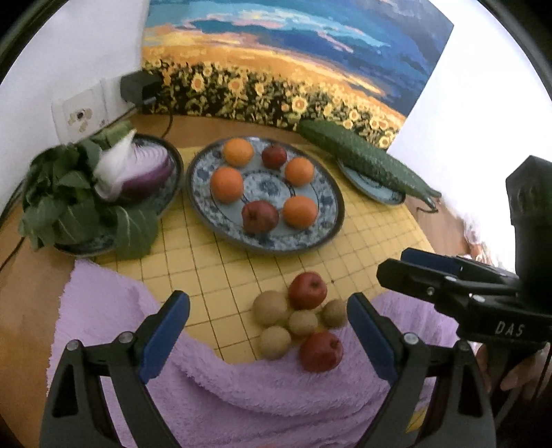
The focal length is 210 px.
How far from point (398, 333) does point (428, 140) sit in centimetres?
46.7

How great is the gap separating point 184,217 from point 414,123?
0.46m

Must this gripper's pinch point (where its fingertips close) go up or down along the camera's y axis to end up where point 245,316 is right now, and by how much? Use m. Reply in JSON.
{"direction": "down", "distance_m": 0.030}

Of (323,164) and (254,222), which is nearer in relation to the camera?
(254,222)

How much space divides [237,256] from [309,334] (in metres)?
0.09

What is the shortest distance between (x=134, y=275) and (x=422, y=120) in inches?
21.00

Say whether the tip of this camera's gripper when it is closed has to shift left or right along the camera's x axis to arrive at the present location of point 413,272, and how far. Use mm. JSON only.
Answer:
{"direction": "right", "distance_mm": 85}

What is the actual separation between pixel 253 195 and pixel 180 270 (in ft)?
0.36

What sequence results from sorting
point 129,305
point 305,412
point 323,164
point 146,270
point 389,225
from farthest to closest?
point 323,164
point 389,225
point 146,270
point 129,305
point 305,412

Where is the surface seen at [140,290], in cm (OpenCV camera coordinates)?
(-9.6, 4.3, 13.6)

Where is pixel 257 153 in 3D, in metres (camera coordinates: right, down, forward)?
(-0.013, -0.108, 0.264)

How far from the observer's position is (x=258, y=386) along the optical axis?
0.11 meters

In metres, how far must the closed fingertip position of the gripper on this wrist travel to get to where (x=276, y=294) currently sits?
0.03

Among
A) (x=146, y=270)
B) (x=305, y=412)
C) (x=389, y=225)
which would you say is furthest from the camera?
(x=389, y=225)

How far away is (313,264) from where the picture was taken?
202mm

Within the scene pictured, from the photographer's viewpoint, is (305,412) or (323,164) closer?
(305,412)

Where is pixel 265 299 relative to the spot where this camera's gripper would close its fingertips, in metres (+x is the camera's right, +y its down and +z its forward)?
(-0.001, 0.013, 0.020)

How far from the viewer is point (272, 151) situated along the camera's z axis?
0.24 meters

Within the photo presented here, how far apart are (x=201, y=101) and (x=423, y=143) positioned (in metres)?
0.46

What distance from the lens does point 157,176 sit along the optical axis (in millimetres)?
154

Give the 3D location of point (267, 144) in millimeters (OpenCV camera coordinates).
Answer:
(1, -124, 271)

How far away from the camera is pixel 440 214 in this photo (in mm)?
366

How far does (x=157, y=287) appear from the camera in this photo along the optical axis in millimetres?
151

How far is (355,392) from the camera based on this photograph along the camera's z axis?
122 millimetres

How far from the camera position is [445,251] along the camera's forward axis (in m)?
0.29

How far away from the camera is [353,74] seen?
0.25 m

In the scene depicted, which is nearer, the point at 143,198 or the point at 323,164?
the point at 143,198
